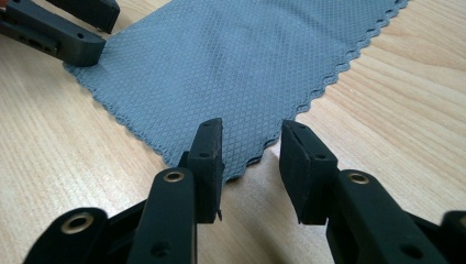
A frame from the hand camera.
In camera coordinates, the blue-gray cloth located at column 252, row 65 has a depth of 0.142 meters.
